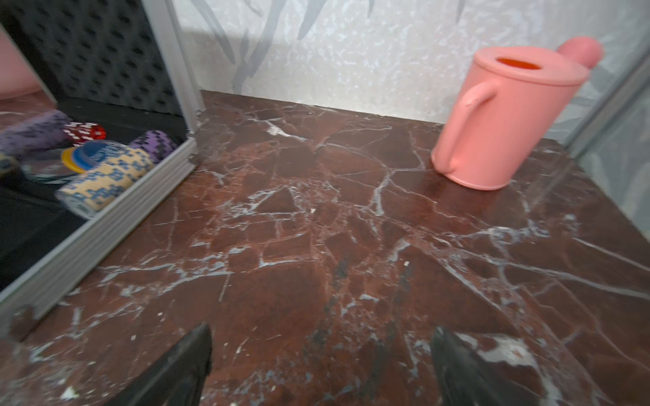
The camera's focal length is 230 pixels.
how far is it the spot at pixel column 397, row 175 to the spot at pixel column 158, row 22 -> The real-world distance between the spot at pixel column 397, row 175 and the spot at pixel column 158, row 22 is approximately 11.4 inches.
Can you tell me which is farther away, the spot at pixel column 158, row 22 or the spot at pixel column 397, row 175? -> Comparing the spot at pixel column 158, row 22 with the spot at pixel column 397, row 175, the object at greater depth is the spot at pixel column 397, row 175.
Which one is closer to the lens, the spot at pixel column 309, row 285 or the spot at pixel column 451, row 87, in this image? -> In the depth comparison of the spot at pixel column 309, row 285 and the spot at pixel column 451, row 87, the closer one is the spot at pixel column 309, row 285.
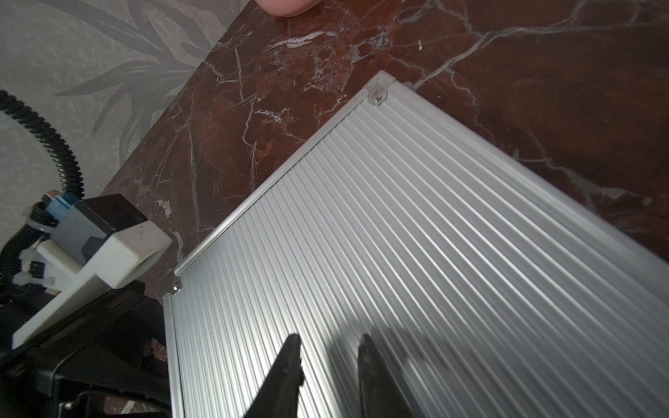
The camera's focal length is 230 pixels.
how far is it the spot at pixel column 522, row 44 to the spot at pixel column 269, row 350 -> The real-world distance between the spot at pixel column 522, row 44 and the spot at pixel column 269, row 350 is approximately 10.1 inches.
Can you tell me which is farther away, the spot at pixel column 359, row 217 or the spot at pixel column 516, row 76? -> Comparing the spot at pixel column 359, row 217 with the spot at pixel column 516, row 76, the object at greater depth is the spot at pixel column 516, row 76.
Which one is closer to the lens, the spot at pixel column 269, row 350 or the spot at pixel column 262, row 239, in this image? -> In the depth comparison of the spot at pixel column 269, row 350 and the spot at pixel column 262, row 239, the closer one is the spot at pixel column 269, row 350.
